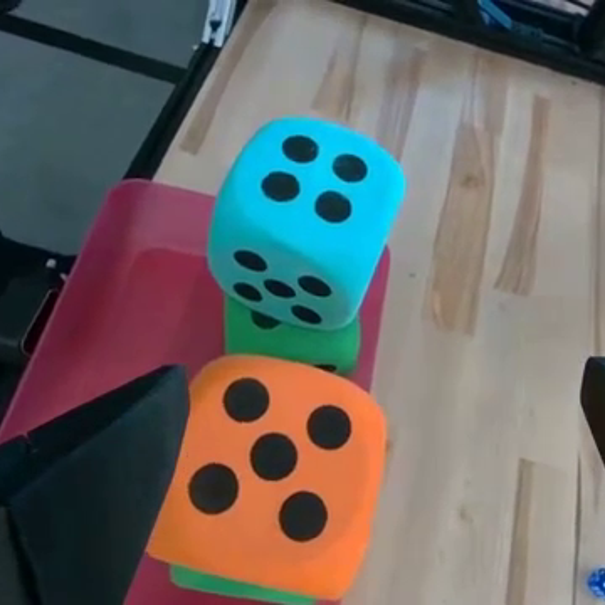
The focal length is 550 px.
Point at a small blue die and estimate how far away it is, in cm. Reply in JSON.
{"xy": [313, 185], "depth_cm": 25.2}
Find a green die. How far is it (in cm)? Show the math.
Position in the image: (325, 350)
Edges: (226, 327), (359, 348)
Size in the image = √((359 − 226)² + (348 − 327)²) = 135 px
Real size ≈ 7.7 cm
Depth = focal length × real size / size in the image = 550 × 7.7 / 135 = 31.4 cm
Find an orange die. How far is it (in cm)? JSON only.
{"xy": [269, 505], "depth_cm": 18.9}
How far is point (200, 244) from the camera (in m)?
0.40
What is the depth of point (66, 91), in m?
1.49
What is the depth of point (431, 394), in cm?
38.9
